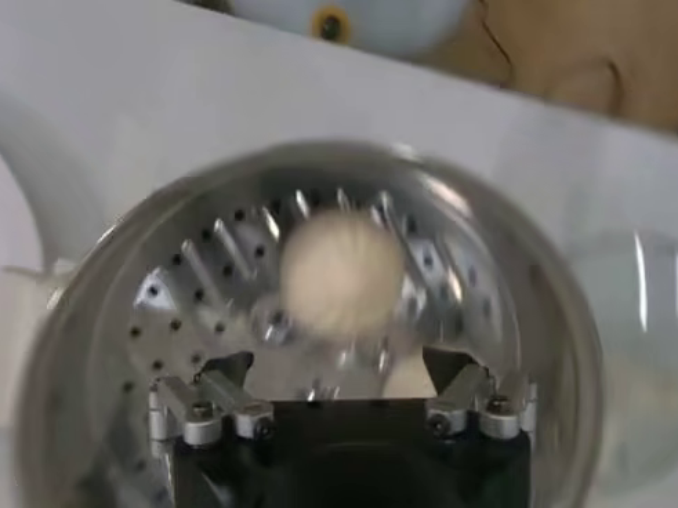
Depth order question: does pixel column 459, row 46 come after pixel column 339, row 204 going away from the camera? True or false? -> True.
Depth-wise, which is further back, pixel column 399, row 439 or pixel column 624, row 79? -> Pixel column 624, row 79 is the more distant one.
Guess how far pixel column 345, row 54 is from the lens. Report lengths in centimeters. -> About 41.0 centimeters from the camera.
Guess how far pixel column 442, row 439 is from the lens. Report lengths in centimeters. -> About 14.5 centimeters.
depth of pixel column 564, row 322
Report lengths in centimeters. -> Depth: 25.9 centimeters.
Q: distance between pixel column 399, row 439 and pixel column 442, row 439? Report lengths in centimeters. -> Best guess: 1.4 centimeters.
